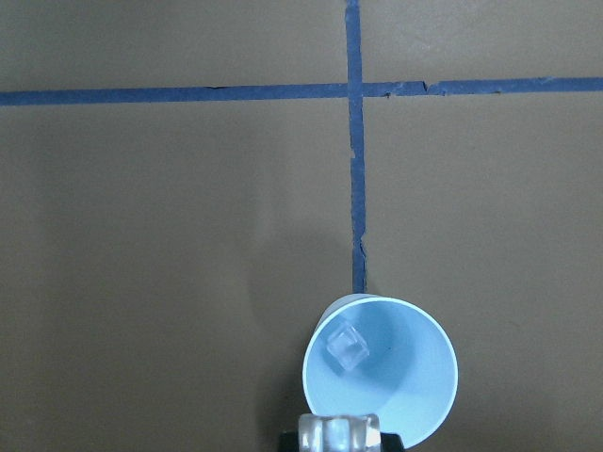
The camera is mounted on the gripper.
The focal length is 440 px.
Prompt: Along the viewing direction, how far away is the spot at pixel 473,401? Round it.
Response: It's 30 centimeters away.

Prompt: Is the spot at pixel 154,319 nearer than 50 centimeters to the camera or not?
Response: yes

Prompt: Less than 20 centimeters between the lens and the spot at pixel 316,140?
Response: no

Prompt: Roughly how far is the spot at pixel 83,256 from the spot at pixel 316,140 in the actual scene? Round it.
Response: I'd say 18 centimeters.

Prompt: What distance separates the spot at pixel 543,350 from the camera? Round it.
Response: The depth is 30 centimeters.

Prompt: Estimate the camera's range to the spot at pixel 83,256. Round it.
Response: 30 centimeters from the camera.

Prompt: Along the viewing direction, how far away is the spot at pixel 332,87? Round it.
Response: That's 30 centimeters.

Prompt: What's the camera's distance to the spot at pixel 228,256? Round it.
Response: Depth: 30 centimeters.

